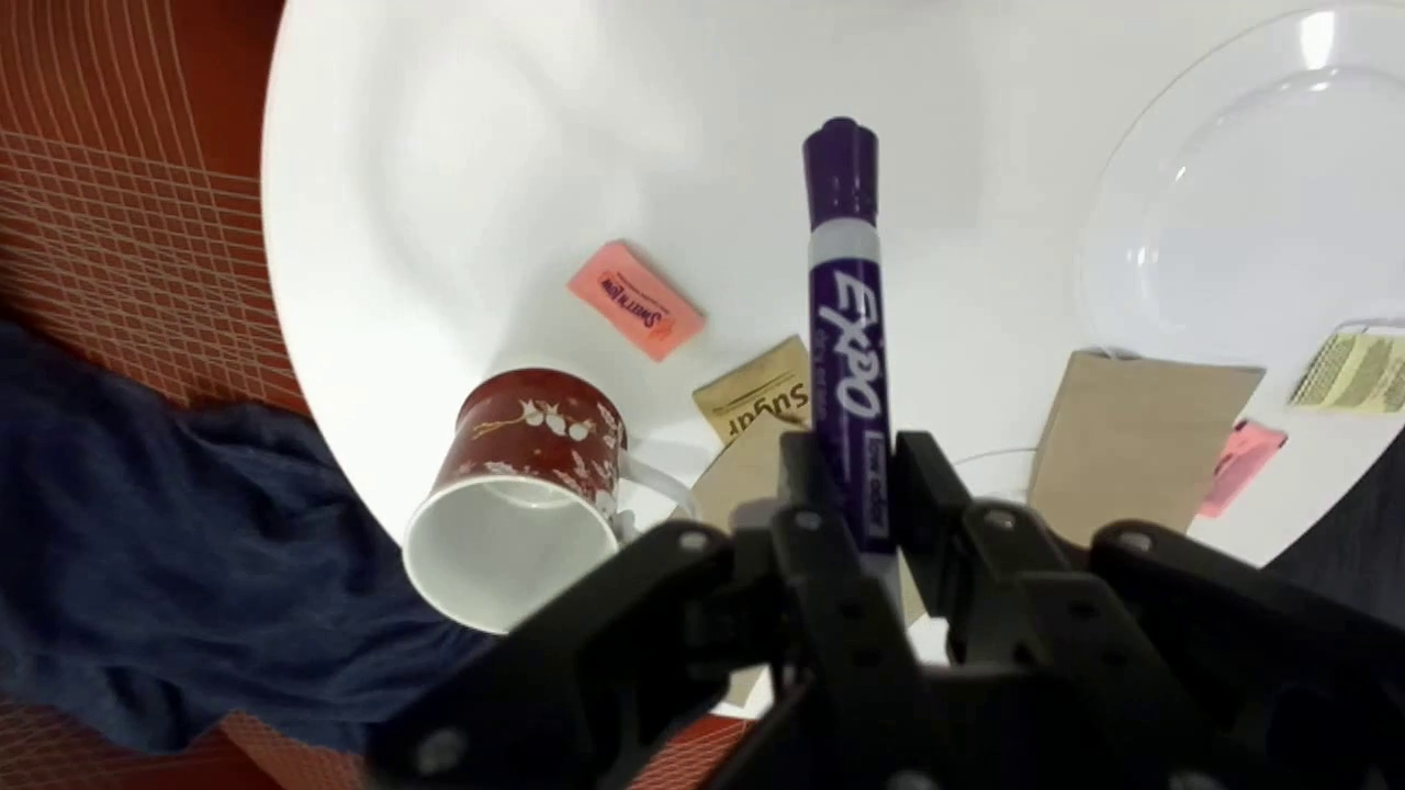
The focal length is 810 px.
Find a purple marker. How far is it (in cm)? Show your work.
Pixel: (847, 320)
Opposite edges: (810, 338), (884, 335)
Size in pixels = sqrt((884 - 810)^2 + (338 - 335)^2) = 74 px
True size: about 1.6 cm
Distance = focal length * true size / size in pixels = 810 * 1.6 / 74 = 17.5 cm
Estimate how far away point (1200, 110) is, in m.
0.352
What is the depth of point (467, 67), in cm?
33.2
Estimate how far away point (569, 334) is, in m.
0.398
